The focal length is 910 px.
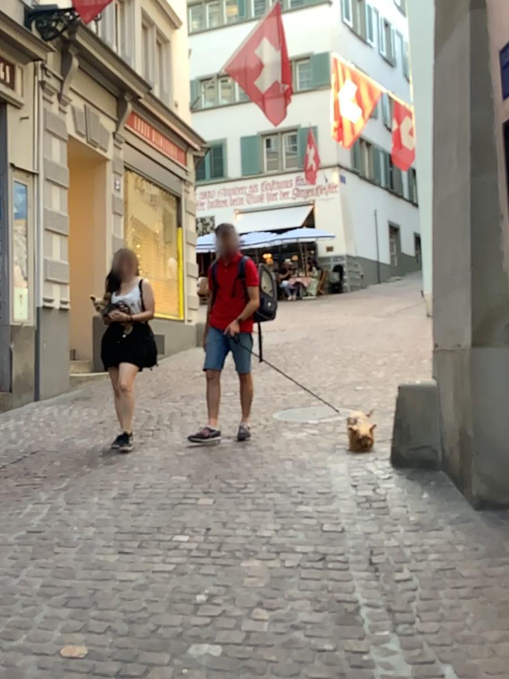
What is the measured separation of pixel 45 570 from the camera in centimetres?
388

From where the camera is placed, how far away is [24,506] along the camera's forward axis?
486 centimetres

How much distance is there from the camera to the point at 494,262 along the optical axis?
482 centimetres

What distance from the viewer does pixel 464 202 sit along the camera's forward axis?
491 cm

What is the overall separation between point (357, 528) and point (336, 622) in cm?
111

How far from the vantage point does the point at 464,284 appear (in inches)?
191

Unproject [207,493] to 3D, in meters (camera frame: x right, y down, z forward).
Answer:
(-0.26, 0.85, 5.10)

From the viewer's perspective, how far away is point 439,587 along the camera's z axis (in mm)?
3641

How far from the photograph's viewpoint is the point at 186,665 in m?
3.01

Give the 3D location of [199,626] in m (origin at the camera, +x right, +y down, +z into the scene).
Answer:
(-0.20, 1.01, 3.31)

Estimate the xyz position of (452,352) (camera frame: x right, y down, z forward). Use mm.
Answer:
(1073, 67, 4996)

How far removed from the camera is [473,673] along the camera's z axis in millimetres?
2944

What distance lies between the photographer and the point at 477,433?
4.91m
